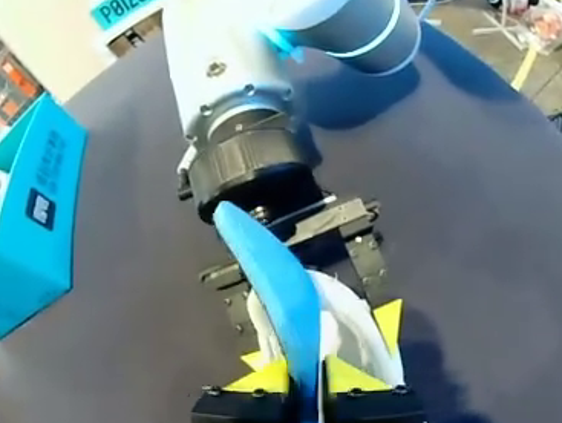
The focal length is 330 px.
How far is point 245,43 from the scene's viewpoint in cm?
23.1

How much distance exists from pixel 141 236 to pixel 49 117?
0.345m

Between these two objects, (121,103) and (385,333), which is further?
(121,103)

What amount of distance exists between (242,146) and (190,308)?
0.204 meters

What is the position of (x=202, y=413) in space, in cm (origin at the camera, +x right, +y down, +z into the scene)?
(-2.2, 5.2, 7.1)

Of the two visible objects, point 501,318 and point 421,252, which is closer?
point 501,318

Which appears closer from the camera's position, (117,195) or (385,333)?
(385,333)

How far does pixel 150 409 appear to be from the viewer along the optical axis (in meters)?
0.263

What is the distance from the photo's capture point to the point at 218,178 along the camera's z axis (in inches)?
6.27

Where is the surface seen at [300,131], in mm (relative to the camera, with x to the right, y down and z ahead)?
(22, -94, 369)

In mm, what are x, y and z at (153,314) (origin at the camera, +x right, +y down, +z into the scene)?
(-138, 108, 315)

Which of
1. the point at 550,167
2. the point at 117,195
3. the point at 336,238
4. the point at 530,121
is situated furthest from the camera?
the point at 117,195

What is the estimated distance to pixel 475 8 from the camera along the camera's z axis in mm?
1585

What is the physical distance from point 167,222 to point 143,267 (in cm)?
6.0

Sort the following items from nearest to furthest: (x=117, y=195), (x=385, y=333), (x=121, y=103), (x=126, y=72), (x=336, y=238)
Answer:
(x=385, y=333), (x=336, y=238), (x=117, y=195), (x=121, y=103), (x=126, y=72)

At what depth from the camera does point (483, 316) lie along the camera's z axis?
210mm

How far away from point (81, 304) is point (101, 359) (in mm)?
90

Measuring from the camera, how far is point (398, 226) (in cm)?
27.4

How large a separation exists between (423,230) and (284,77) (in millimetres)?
175

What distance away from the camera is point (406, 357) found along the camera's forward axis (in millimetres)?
218

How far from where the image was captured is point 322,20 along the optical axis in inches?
8.66

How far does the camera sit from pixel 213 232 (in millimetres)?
340

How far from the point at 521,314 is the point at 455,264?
7.3 cm
